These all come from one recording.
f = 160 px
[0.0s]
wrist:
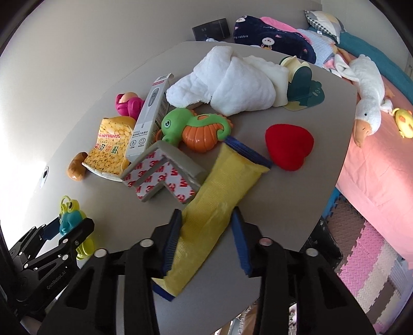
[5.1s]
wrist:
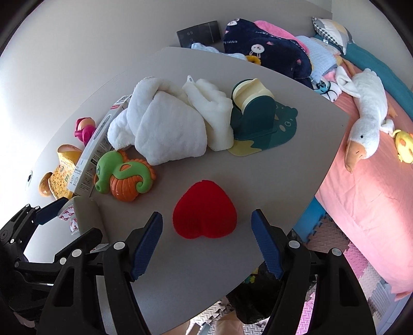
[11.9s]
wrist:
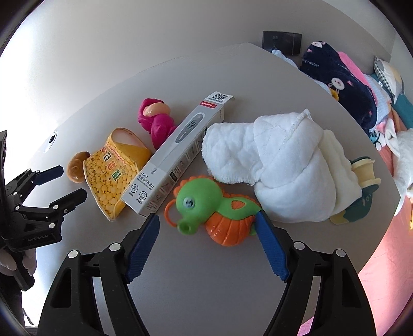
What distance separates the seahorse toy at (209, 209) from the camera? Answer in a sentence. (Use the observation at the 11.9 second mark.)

It's 11.7 centimetres away.

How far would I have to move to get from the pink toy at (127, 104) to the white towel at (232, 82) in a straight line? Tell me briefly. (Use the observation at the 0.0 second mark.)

About 15.2 centimetres.

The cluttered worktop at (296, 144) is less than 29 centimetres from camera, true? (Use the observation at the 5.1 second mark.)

Yes

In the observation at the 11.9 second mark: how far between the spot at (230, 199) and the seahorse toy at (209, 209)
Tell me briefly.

About 1.8 centimetres apart.

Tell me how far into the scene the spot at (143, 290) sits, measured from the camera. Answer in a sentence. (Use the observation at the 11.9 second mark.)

It's about 11.4 centimetres away.

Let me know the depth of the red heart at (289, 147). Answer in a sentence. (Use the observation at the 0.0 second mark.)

The red heart at (289, 147) sits about 11.9 centimetres away.

